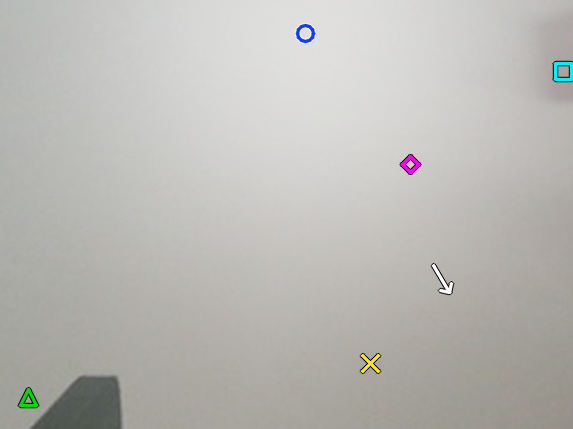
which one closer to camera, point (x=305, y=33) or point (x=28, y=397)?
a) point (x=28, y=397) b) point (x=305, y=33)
b
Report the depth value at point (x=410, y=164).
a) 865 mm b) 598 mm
b
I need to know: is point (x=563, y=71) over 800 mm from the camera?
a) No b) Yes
a
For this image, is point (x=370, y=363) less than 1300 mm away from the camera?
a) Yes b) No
a
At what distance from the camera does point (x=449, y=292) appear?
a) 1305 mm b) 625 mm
b
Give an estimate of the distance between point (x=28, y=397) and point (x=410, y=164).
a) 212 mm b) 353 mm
b
